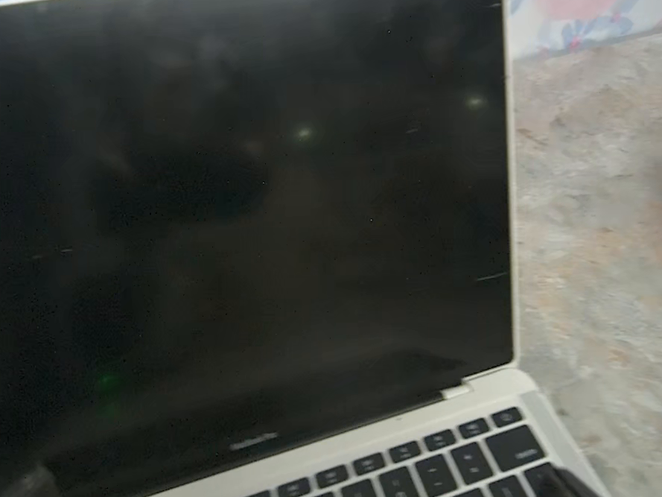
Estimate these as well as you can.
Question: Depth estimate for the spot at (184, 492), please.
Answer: About 9.6 in.

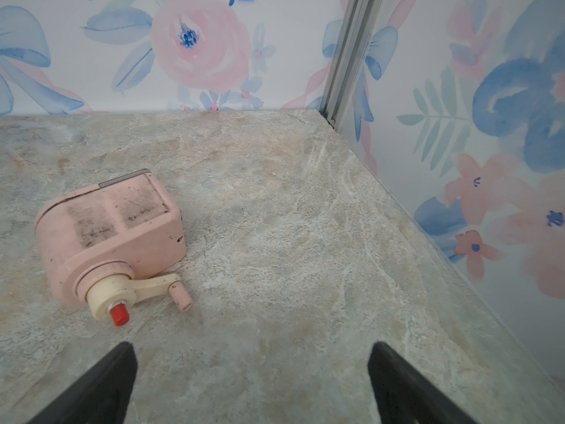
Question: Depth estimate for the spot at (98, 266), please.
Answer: About 5.6 in.

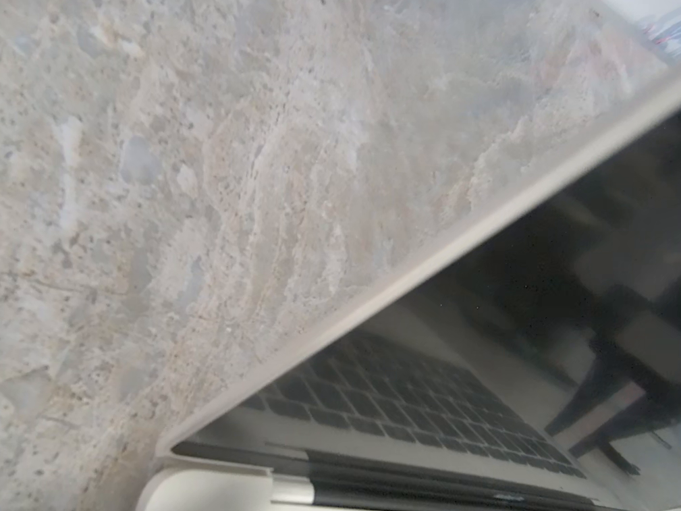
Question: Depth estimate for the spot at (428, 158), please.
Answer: About 7.7 in.

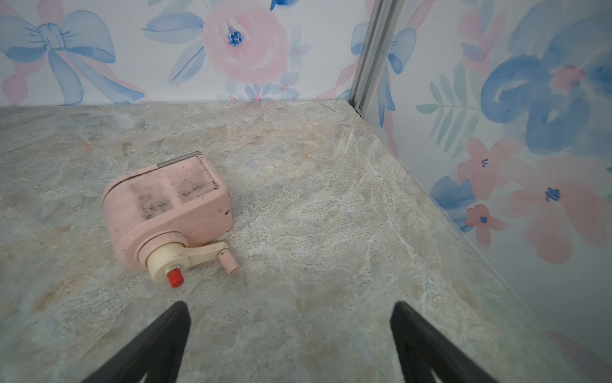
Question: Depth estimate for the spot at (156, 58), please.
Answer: About 13.8 in.

